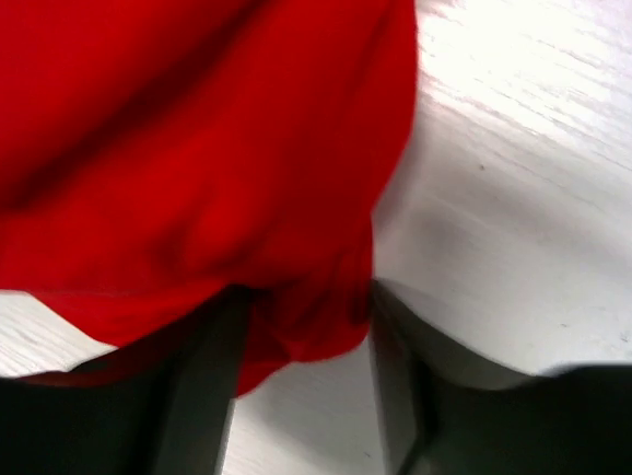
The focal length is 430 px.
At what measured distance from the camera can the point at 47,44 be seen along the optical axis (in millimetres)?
72

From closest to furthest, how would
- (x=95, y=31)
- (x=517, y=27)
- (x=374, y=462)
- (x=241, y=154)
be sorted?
(x=95, y=31), (x=241, y=154), (x=517, y=27), (x=374, y=462)

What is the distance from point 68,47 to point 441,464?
0.089 meters

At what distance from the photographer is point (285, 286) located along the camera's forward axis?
0.137 meters

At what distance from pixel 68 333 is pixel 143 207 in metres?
0.128

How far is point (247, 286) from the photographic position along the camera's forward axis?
13.8 cm

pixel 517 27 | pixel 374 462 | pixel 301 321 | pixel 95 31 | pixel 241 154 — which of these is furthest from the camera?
pixel 374 462

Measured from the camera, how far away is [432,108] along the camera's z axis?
0.132 metres

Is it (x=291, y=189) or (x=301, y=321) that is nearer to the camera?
(x=291, y=189)

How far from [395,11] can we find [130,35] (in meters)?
0.063

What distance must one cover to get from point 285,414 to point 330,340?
0.046 m

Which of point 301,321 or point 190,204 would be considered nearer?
point 190,204

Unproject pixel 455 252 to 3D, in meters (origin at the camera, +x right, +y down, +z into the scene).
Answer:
(0.046, 0.005, 0.141)

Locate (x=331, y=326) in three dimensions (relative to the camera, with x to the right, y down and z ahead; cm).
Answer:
(0.6, 3.1, 14.9)

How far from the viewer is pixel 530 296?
0.139 m

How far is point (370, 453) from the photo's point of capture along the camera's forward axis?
17.0 cm

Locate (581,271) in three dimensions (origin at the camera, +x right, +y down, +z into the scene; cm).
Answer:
(8.5, 1.1, 13.3)

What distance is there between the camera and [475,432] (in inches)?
1.99

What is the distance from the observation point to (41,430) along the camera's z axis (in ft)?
0.150

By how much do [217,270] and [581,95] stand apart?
115 mm

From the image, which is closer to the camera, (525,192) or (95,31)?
(95,31)

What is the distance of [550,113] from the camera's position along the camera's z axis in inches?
4.90
